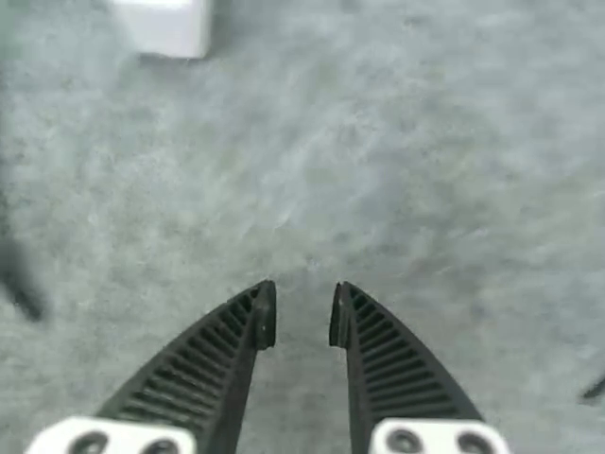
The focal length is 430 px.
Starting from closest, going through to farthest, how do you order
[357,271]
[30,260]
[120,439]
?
[120,439], [30,260], [357,271]

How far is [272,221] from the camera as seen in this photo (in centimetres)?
14.4

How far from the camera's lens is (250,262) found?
0.14 meters

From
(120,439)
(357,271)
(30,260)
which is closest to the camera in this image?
(120,439)

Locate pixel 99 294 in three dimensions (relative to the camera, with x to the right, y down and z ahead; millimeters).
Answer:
(-64, 20, 129)

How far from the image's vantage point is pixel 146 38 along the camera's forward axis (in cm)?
12.7

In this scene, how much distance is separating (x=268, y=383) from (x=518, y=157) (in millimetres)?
128

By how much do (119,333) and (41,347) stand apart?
0.070 feet

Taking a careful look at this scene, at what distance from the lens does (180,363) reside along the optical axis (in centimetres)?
9.4

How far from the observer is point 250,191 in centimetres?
14.3

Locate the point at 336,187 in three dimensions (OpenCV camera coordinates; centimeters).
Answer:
(0.9, -1.4, 15.0)

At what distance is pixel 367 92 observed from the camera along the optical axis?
15.6 centimetres

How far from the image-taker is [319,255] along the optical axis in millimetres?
147

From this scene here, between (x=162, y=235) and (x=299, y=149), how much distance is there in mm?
54

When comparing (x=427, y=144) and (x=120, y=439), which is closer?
(x=120, y=439)

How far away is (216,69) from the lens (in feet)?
0.47

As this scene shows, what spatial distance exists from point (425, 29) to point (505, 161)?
0.06 meters

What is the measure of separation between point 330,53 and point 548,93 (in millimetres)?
95

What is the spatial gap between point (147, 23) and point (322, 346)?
11.2 centimetres

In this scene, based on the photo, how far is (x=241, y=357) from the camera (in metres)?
0.10

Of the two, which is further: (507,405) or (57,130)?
(507,405)

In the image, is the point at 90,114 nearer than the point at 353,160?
Yes

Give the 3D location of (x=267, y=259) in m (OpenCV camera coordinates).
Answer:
(-0.015, 0.011, 0.143)
